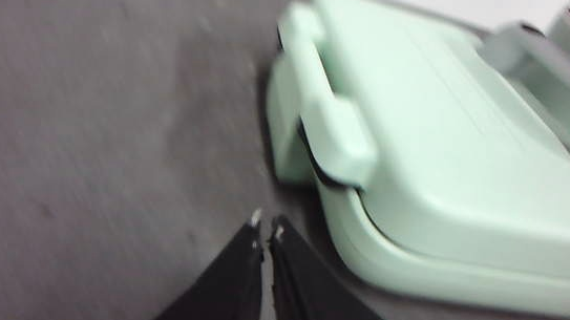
**I'm aiming for the griddle cover at (448, 150): left or right from here?**
right

